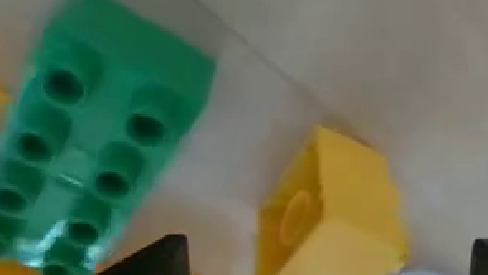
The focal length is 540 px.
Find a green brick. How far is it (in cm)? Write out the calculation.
Location: (83, 130)
Edge pixels: (10, 104), (151, 186)
Apparent span = √((151 - 10)² + (186 - 104)²) = 163 px
Actual span ≈ 3.1 cm
Distance from the camera = focal length × actual span / apparent span = 540 × 3.1 / 163 = 10.3 cm
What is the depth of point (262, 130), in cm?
12.8
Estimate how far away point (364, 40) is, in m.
0.11
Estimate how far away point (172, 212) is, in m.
0.14
